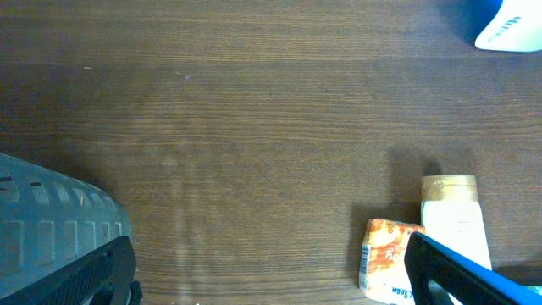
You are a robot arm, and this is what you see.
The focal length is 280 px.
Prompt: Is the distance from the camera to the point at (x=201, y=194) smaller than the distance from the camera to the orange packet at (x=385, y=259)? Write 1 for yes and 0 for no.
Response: 0

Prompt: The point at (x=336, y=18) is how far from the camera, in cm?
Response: 35.5cm or so.

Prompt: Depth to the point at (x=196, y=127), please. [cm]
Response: Around 32.5cm.

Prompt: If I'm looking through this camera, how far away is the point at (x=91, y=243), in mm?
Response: It's 200mm away.

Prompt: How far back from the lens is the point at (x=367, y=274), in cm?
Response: It's roughly 26.9cm from the lens.

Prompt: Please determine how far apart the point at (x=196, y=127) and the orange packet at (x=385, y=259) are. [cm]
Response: Approximately 24.8cm.

